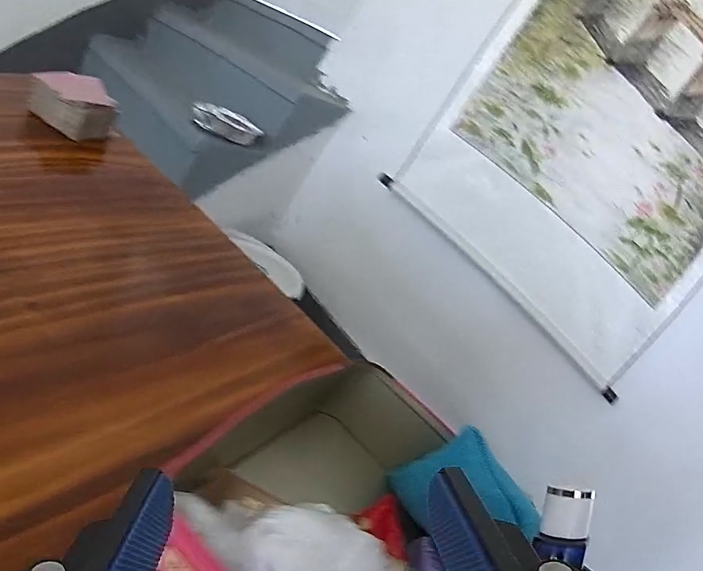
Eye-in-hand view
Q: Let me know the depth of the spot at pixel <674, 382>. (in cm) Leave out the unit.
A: 91.5
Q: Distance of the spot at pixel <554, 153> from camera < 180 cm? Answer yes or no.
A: Yes
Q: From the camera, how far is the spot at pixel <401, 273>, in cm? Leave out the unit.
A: 132.0
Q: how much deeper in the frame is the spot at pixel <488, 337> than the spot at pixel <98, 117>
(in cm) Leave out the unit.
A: 73.7
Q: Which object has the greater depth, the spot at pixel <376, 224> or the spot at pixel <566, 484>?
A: spot at pixel <376, 224>
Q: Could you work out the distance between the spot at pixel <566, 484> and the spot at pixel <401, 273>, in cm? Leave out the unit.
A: 70.8
